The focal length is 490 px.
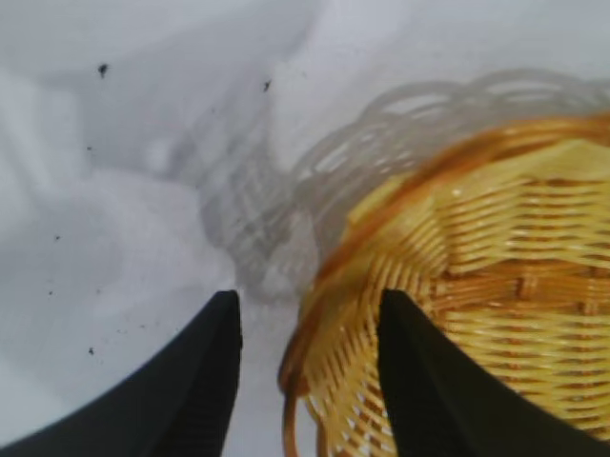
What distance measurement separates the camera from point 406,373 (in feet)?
0.30

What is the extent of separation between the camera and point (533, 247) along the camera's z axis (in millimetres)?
132

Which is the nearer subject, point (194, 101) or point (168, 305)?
point (194, 101)

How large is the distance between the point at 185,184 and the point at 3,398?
88 mm

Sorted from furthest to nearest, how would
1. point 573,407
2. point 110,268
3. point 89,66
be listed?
point 573,407 > point 110,268 > point 89,66

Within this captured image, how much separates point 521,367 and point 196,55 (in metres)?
0.13

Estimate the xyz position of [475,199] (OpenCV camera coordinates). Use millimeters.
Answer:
(40, -4, 120)

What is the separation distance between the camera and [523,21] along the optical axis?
121 mm

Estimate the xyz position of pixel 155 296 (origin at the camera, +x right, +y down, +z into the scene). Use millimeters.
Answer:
(-43, 23, 138)

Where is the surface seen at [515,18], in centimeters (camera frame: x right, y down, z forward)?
(5.0, -4.8, 12.1)

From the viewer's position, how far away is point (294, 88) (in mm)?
120

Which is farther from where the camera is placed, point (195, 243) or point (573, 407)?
point (573, 407)

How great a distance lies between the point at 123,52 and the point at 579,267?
0.13 m

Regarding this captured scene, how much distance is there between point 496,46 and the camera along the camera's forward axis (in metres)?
0.12

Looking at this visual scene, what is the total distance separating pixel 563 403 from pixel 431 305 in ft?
0.20

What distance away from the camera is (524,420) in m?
0.07

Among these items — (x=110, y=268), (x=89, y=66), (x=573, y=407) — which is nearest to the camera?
(x=89, y=66)

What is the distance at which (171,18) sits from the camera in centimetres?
11.1

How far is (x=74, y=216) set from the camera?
0.414ft

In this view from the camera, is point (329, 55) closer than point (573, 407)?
Yes

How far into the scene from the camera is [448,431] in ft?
0.22

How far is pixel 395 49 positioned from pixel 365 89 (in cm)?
1.2

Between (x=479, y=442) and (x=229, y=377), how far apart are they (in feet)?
0.18
